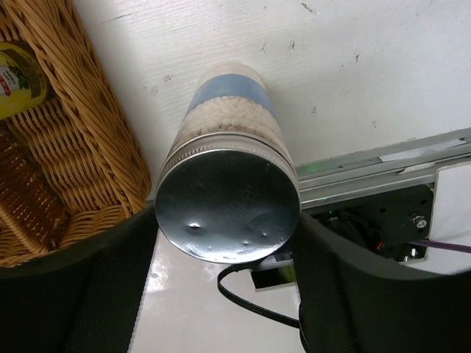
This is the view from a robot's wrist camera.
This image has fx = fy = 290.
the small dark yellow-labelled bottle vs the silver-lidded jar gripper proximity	silver-lidded jar
